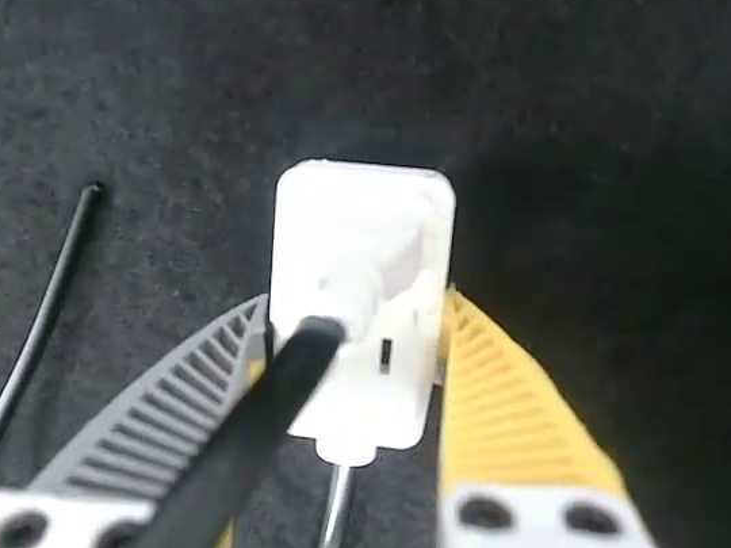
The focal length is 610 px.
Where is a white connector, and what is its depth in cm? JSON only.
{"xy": [362, 232], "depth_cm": 10.8}
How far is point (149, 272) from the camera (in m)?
0.140
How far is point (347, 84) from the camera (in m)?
0.125
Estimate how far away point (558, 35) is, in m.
0.116
